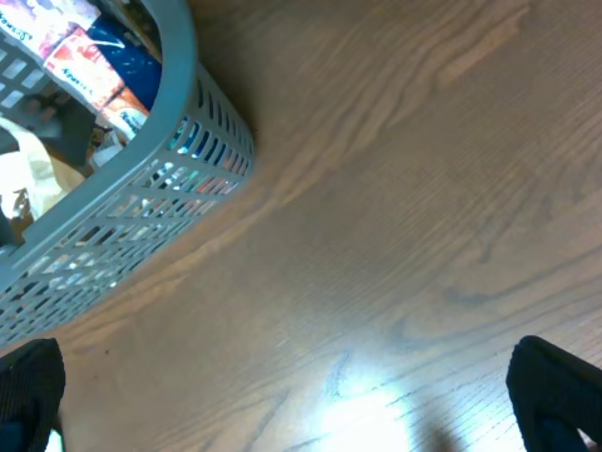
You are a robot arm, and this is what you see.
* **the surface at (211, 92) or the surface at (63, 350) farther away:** surface at (63, 350)
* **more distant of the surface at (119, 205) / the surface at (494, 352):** surface at (494, 352)
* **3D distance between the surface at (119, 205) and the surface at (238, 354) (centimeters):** 27.1
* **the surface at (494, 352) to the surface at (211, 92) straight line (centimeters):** 38.1
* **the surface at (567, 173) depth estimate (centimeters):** 42.3
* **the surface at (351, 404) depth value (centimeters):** 46.2
